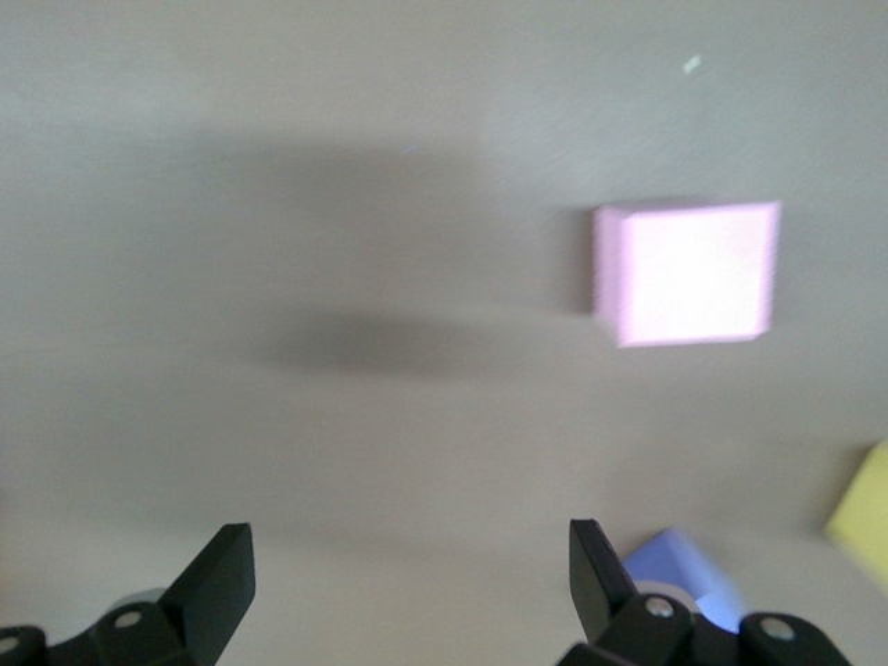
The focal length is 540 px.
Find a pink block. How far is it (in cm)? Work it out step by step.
Pixel: (683, 271)
Edge pixels: (687, 205), (688, 342)
Size in pixels = sqrt((688 - 687)**2 + (342 - 205)**2) = 137 px
Actual size ~ 6.3 cm
Depth = focal length * actual size / size in pixels = 540 * 6.3 / 137 = 24.8 cm
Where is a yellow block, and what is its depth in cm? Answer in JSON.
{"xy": [858, 523], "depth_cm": 31.0}
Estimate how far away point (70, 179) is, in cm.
30.0
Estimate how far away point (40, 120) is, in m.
0.291
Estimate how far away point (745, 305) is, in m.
0.244
